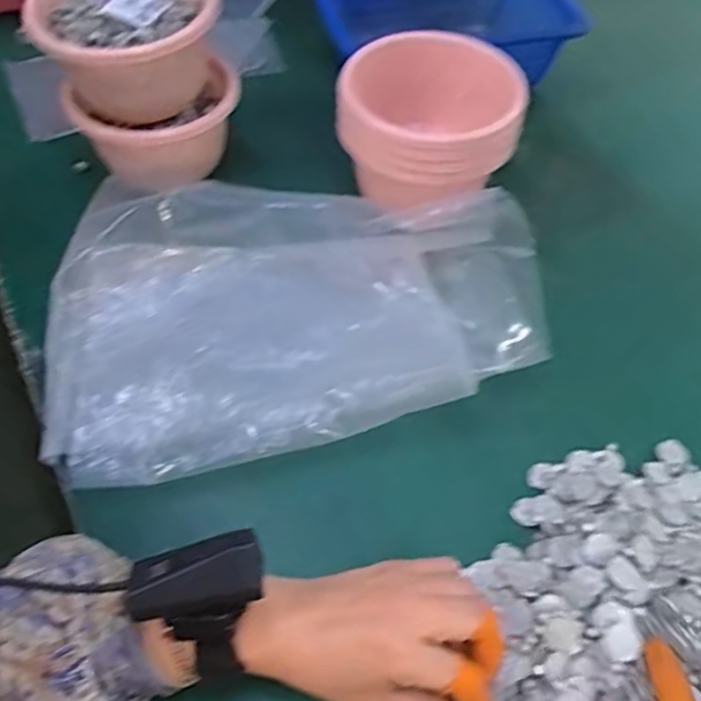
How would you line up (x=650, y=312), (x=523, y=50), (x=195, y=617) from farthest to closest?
(x=523, y=50), (x=650, y=312), (x=195, y=617)

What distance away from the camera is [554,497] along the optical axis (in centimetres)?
48.0

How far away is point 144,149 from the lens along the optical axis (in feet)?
1.892

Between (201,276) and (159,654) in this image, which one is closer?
(159,654)

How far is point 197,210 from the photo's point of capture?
0.554 m

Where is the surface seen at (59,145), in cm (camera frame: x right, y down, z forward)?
(-28.4, -20.0, 68.0)

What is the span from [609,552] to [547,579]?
0.042 meters

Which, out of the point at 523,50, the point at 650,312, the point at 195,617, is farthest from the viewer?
the point at 523,50

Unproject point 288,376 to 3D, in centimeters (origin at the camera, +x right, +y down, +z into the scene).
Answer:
(-4.6, 1.9, 51.9)

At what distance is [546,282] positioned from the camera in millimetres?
601

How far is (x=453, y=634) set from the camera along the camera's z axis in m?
0.366

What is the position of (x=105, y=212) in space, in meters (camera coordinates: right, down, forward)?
(-0.201, -0.114, 0.572)

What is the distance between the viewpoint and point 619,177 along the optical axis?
28.55 inches

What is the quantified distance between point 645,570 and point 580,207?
0.371 metres

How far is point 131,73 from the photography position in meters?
0.534

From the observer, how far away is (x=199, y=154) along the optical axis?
2.012 feet

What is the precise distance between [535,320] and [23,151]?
0.489 metres

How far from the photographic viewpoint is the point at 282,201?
0.544m

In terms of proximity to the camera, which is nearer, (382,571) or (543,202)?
(382,571)

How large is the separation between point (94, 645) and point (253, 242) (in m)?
0.331

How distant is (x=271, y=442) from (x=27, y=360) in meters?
0.209

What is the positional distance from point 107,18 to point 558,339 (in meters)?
0.435

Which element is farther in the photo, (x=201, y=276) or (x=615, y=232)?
(x=615, y=232)
